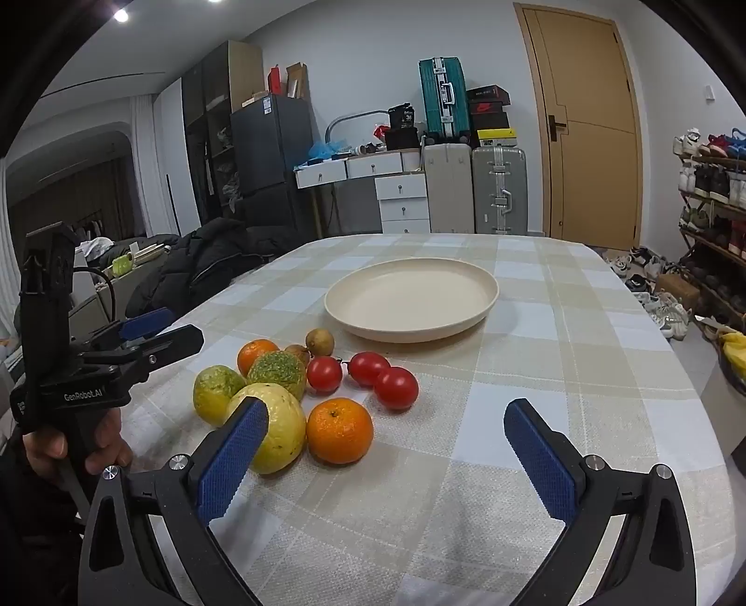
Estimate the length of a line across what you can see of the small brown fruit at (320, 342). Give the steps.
True size ≈ 2.8 cm
Endpoints: (306, 342), (334, 342)
Size in pixels = 334 - 306 = 28 px
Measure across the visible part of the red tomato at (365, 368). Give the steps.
True size ≈ 2.8 cm
Endpoints: (355, 380), (378, 354)
Size in pixels = √((378 - 355)² + (380 - 354)²) = 35 px
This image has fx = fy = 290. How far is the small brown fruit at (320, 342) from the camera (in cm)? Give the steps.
Distance = focal length · true size / size in pixels = 290 · 2.8 / 28 = 29.0 cm
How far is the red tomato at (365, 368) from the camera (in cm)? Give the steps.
Distance = focal length · true size / size in pixels = 290 · 2.8 / 35 = 23.2 cm
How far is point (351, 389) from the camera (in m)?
0.233
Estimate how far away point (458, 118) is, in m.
1.411
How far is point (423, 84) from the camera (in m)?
1.364
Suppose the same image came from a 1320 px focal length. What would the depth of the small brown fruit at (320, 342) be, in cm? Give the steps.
Distance = focal length · true size / size in pixels = 1320 · 2.8 / 28 = 132.0 cm
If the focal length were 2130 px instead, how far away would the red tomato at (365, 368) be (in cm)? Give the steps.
Distance = focal length · true size / size in pixels = 2130 · 2.8 / 35 = 170.4 cm
